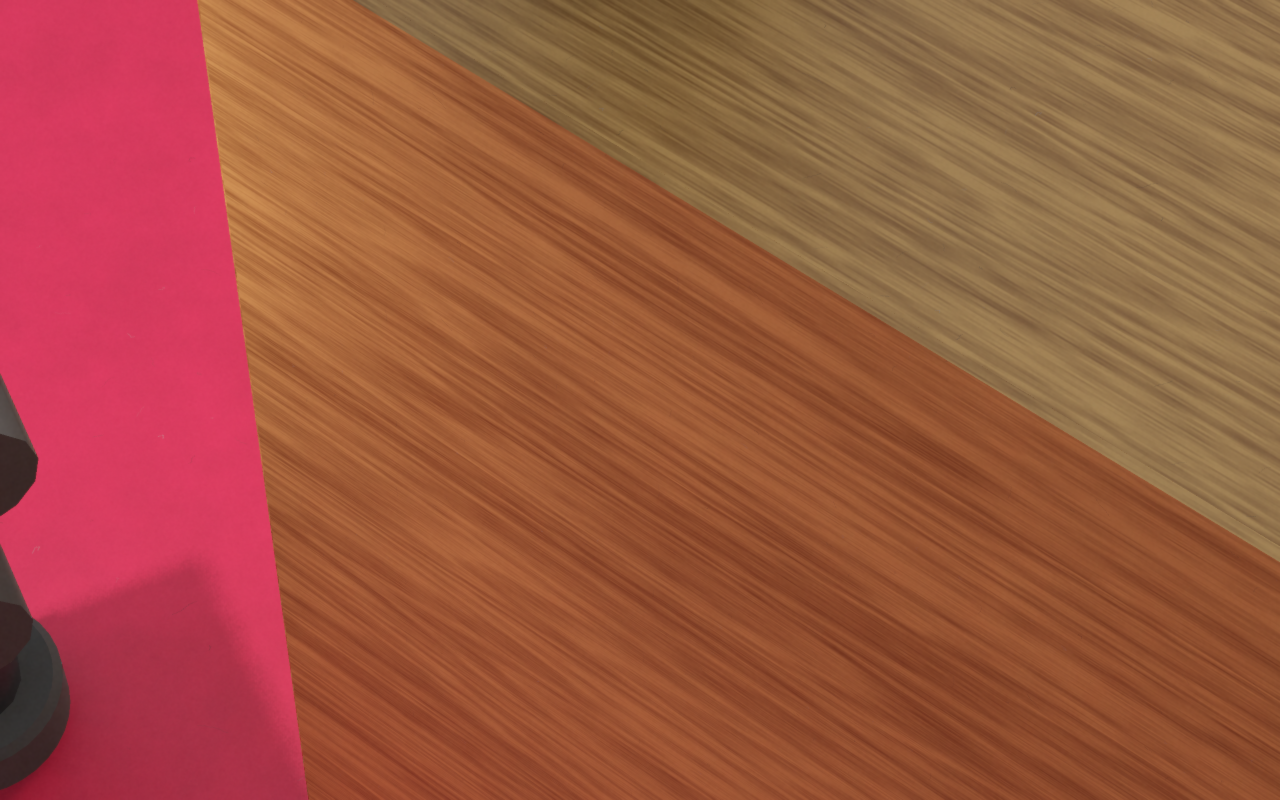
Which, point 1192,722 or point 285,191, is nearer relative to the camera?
point 1192,722

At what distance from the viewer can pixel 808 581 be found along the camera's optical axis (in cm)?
82.2

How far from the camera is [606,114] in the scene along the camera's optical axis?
73.5 cm

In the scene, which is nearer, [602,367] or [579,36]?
[579,36]

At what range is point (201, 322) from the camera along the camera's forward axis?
144.0 centimetres

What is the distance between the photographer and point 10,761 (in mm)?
1266

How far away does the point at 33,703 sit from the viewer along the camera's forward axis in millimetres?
1274

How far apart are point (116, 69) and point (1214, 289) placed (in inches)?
37.37

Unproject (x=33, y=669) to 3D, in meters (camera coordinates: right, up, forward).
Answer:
(-0.287, -0.128, 1.284)

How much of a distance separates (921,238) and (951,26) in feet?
0.248

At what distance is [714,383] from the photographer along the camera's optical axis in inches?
30.53

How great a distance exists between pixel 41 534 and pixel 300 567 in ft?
1.099

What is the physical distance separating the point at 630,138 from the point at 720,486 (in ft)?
0.430

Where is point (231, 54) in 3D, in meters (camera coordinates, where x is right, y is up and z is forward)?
(-0.123, 0.104, 0.819)

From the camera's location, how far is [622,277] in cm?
76.7

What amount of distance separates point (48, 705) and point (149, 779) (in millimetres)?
61

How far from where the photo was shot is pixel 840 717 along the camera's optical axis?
87.1cm

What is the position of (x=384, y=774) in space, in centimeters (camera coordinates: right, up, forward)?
(-11.1, -16.3, 118.1)

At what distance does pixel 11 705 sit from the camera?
1273 mm

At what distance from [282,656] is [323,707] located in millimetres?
167

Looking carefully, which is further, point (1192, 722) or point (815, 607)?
point (815, 607)
